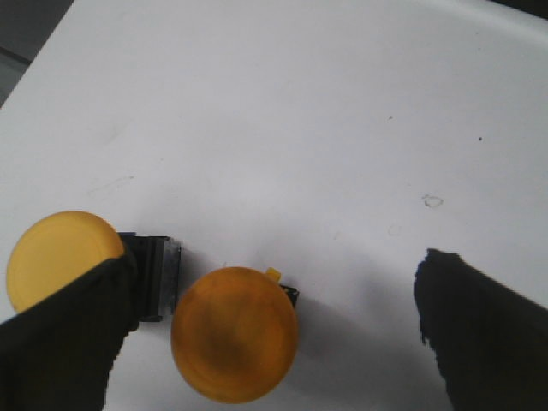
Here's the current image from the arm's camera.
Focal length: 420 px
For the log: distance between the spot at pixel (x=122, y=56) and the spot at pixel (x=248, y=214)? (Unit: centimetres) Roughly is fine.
The straight-line distance between the spot at pixel (x=122, y=56) and the spot at pixel (x=248, y=214) is 12 cm.
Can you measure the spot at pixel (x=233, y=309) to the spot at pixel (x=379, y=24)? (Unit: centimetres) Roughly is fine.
A string stretched from the spot at pixel (x=233, y=309) to the spot at pixel (x=379, y=24) would measure 18 cm.
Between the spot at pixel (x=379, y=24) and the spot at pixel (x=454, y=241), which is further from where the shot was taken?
Of the spot at pixel (x=454, y=241) and the spot at pixel (x=379, y=24), the one with the larger depth is the spot at pixel (x=379, y=24).
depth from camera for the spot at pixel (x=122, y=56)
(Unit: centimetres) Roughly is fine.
The camera is separated from the spot at pixel (x=122, y=56) by 24 cm.
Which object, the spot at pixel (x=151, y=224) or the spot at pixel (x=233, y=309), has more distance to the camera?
Depth comparison of the spot at pixel (x=151, y=224) and the spot at pixel (x=233, y=309): the farther is the spot at pixel (x=151, y=224).
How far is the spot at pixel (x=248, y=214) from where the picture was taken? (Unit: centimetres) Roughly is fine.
As far as I can tell, the spot at pixel (x=248, y=214) is 21 cm from the camera.
